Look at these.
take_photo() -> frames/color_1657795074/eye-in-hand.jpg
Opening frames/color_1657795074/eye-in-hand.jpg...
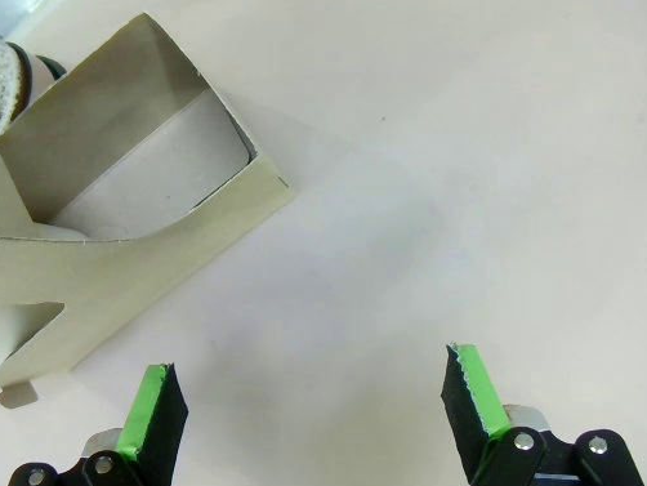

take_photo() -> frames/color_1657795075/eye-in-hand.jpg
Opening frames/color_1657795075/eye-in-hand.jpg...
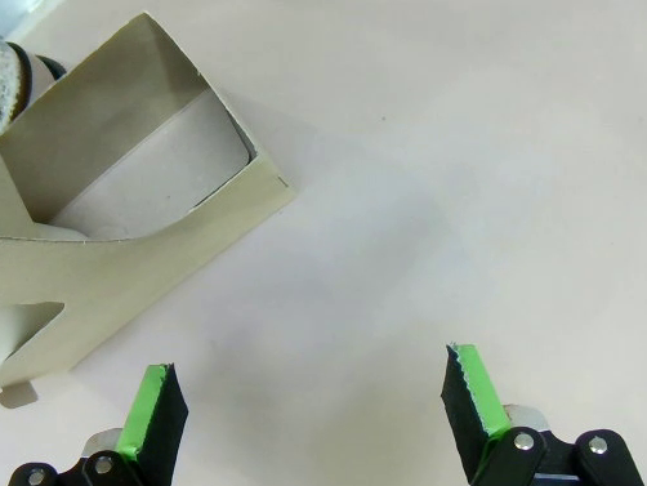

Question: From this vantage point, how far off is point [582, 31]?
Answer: ~0.237 meters.

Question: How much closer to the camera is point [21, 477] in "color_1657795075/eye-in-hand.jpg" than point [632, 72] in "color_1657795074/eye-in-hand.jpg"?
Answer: 0.150 meters.

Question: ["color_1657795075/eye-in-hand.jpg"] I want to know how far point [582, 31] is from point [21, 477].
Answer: ~0.332 meters.

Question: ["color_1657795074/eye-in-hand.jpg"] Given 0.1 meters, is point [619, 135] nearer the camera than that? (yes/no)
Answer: No.

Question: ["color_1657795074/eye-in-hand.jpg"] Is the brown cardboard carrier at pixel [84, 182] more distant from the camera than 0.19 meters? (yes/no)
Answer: Yes.

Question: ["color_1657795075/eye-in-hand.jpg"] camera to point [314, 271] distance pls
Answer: ~0.243 meters.

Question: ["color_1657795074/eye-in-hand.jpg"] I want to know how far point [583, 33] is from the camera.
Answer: ~0.237 meters.

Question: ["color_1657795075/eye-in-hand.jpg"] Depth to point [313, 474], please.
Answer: ~0.234 meters.

